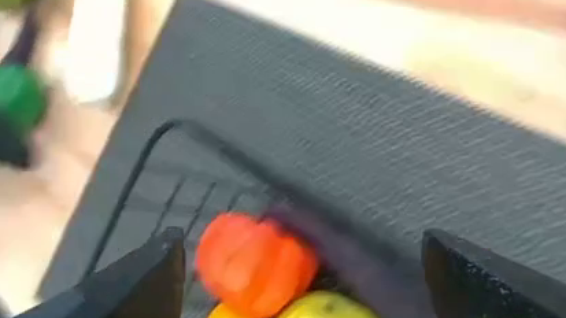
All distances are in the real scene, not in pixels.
From the spot at pixel (162, 91), how far is the spot at pixel (417, 143)? Answer: The estimated distance from the spot at pixel (417, 143) to the spot at pixel (162, 91) is 24.3 cm.
Let me know the depth of the spot at pixel (354, 236). Answer: Measured from the camera, the spot at pixel (354, 236) is 31.5 cm away.
What's the range from the camera to the spot at pixel (0, 272)? Answer: The z-distance from the camera to the spot at pixel (0, 272) is 49.5 cm.
Judge whether the spot at pixel (165, 195) lies more than 19 cm away from the camera. Answer: Yep.
I'd like to know which is nearer the camera: the spot at pixel (208, 108) or the spot at pixel (417, 143). Answer: Looking at the spot at pixel (208, 108) and the spot at pixel (417, 143), the camera sits closer to the spot at pixel (417, 143).
